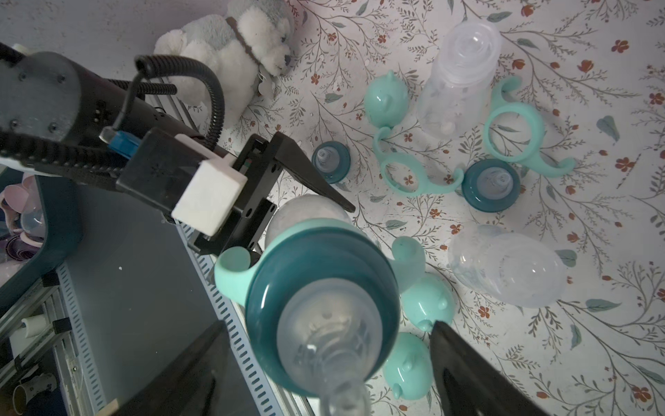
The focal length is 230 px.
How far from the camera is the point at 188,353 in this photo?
7.4cm

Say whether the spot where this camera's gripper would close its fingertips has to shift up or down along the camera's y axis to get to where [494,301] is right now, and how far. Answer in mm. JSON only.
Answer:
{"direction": "down", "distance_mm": 70}

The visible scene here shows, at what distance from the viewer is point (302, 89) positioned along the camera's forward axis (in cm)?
42.5

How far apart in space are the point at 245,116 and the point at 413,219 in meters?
0.360

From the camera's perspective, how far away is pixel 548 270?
0.181m

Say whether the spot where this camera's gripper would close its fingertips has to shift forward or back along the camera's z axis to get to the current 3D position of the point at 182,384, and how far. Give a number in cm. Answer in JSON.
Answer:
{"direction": "back", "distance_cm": 2.8}

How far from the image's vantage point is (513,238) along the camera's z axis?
19.9cm

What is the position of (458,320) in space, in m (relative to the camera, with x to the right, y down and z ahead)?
(0.177, 0.149, 0.318)

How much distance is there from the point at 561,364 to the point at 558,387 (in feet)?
0.083

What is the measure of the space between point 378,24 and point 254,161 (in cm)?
36.5

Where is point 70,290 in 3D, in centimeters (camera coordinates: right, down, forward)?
(-62.3, 19.4, 55.7)

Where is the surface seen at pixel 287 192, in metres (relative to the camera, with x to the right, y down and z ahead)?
(-0.074, -0.018, 0.412)

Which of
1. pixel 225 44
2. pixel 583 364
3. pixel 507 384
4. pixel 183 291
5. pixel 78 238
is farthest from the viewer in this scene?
pixel 78 238

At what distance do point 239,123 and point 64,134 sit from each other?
346 millimetres

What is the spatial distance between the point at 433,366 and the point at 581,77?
0.417 meters

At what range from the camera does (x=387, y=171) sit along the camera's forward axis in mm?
366

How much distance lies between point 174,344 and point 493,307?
1.812 feet

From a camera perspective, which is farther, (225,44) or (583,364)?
(225,44)

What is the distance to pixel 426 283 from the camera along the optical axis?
303 millimetres

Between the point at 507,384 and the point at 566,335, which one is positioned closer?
the point at 507,384

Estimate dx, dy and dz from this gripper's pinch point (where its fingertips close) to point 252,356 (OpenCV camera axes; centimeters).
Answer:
(-13.4, 19.5, 30.6)

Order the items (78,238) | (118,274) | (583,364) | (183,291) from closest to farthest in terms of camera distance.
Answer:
(583,364), (183,291), (118,274), (78,238)

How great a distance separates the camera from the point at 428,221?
0.342 m

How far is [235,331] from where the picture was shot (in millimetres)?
415

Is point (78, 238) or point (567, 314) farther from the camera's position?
point (78, 238)

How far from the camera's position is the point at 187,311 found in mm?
449

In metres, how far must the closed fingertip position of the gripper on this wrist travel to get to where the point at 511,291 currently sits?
0.175
